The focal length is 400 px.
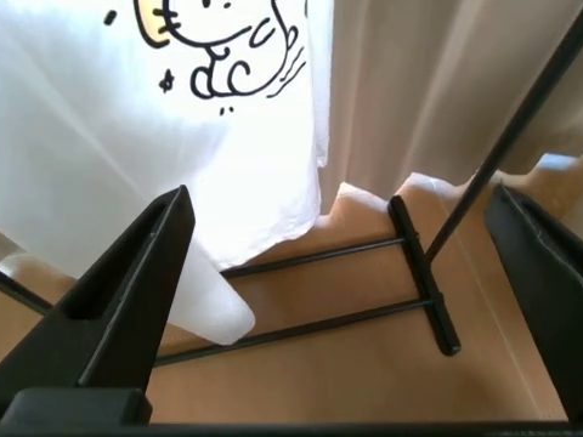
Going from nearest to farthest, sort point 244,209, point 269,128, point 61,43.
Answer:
point 61,43
point 269,128
point 244,209

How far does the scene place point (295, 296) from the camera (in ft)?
3.020

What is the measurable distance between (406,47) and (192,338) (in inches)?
28.21

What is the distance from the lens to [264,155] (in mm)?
453

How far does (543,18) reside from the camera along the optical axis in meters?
0.626

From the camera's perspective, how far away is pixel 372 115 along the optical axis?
809 mm

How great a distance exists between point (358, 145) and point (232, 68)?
1.959 feet

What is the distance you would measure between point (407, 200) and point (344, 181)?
18.0 cm

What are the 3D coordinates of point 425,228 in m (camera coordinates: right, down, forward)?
(0.341, 0.026, 1.005)

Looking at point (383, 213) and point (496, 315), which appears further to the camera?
point (383, 213)

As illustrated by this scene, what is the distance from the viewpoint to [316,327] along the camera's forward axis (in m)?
0.875

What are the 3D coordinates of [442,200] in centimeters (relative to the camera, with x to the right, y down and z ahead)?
(40.2, -4.7, 104.7)

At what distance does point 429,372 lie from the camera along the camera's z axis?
0.830 m

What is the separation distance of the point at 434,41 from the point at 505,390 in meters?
0.701

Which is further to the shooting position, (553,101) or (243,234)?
(553,101)

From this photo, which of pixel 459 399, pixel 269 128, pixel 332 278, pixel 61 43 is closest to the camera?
pixel 61 43

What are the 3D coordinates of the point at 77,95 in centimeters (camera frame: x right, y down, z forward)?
(-13.1, -7.5, 24.9)

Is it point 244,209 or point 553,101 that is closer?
point 244,209

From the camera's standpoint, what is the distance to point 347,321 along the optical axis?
87.9 cm

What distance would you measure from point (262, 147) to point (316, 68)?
137 millimetres

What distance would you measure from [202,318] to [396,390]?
0.543 meters

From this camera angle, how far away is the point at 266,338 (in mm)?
866

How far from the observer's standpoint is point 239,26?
0.317 metres
